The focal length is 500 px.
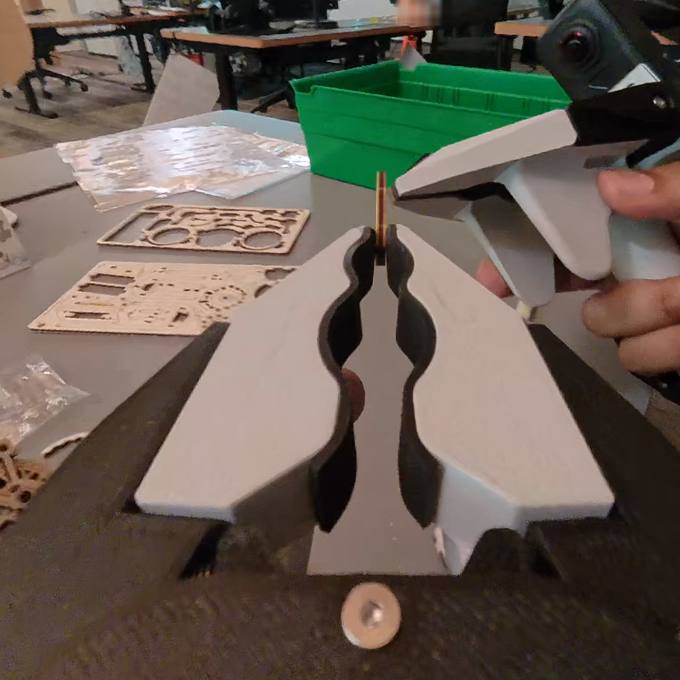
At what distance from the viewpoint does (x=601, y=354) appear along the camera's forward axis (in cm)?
29.6

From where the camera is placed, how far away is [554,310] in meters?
0.33

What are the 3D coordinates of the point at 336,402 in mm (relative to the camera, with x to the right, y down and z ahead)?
(0, 9, 81)

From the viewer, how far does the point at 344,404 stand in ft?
0.26

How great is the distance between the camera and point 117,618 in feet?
0.18

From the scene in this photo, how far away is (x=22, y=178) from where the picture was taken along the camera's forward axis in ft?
1.89

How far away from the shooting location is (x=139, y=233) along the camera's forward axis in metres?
0.45

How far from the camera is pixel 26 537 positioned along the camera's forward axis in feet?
0.22

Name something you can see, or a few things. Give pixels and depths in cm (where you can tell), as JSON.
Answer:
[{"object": "upright wooden strip", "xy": [381, 212]}, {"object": "green bin", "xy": [403, 118], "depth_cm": 44.5}]

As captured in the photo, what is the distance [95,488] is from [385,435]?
19.6 cm

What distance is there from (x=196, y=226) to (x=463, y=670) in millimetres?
450

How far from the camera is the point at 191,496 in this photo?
2.77 inches

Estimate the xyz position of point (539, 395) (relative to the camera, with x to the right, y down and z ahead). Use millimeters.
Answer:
(32, 8, 79)
